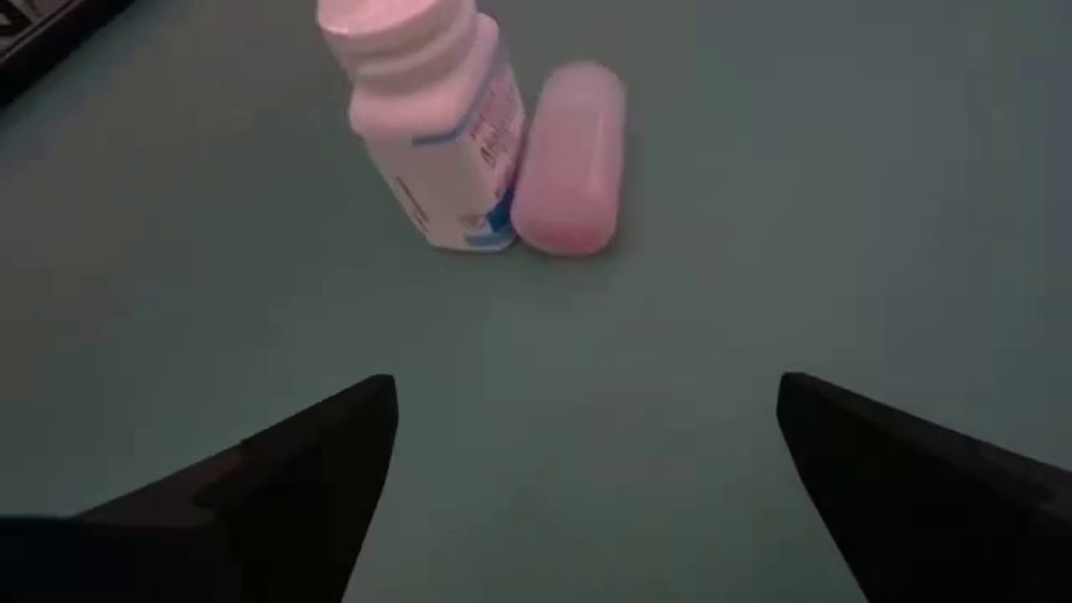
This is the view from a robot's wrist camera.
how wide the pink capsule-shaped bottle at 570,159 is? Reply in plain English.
32 mm or so.

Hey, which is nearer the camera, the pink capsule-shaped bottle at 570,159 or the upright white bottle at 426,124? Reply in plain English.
That's the upright white bottle.

